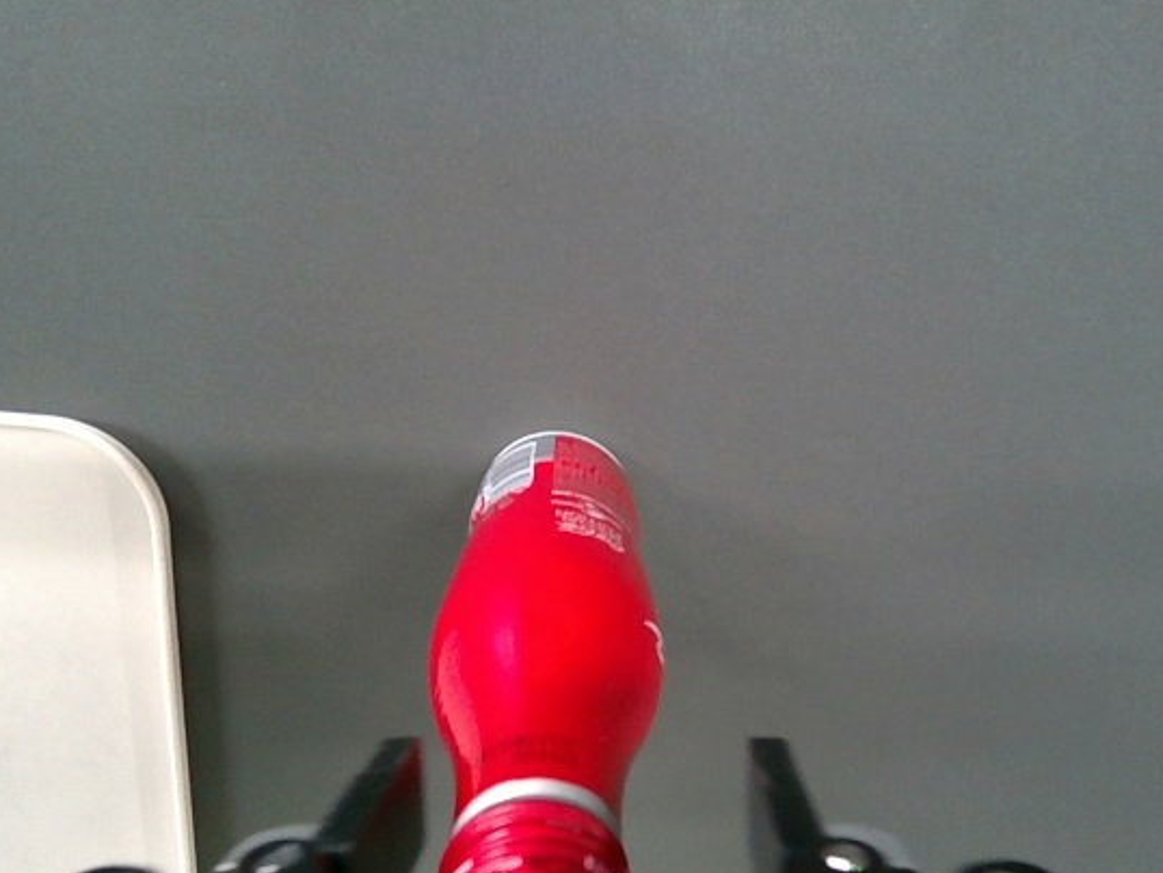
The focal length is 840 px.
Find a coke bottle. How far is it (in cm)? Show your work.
Location: (545, 681)
Endpoints: (435, 718), (653, 718)
Span in pixels = 653 − 435 = 218 px
Physical span ≈ 4.2 cm
Distance from the camera = focal length × physical span / span in pixels = 840 × 4.2 / 218 = 16.2 cm
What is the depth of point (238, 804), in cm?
30.7
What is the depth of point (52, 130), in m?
0.236
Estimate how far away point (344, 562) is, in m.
0.282
